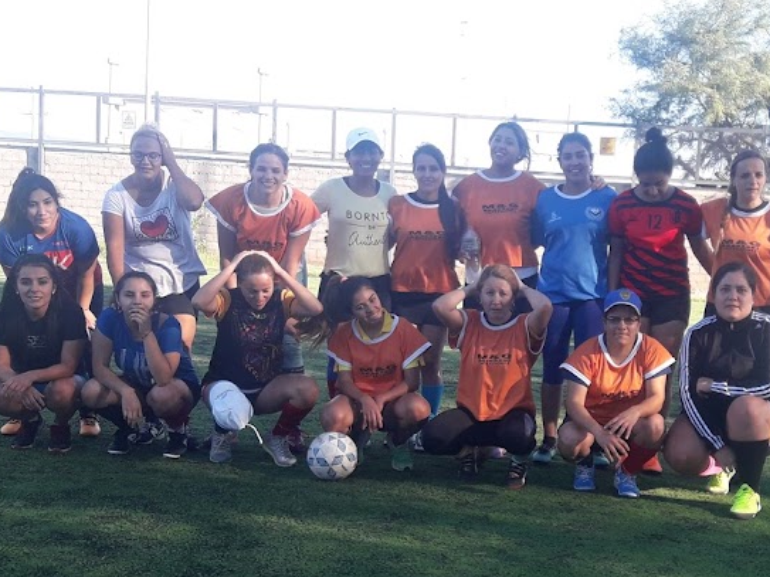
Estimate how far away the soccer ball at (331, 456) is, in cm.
612.5
